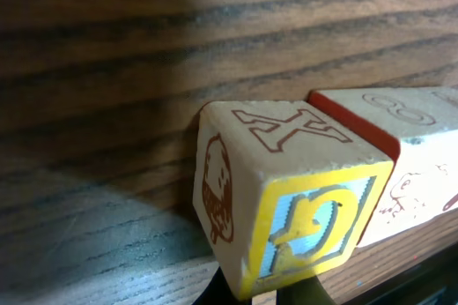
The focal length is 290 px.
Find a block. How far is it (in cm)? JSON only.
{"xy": [291, 176], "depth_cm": 4.6}
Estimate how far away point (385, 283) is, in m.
0.19
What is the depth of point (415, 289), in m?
0.19
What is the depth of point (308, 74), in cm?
7.3
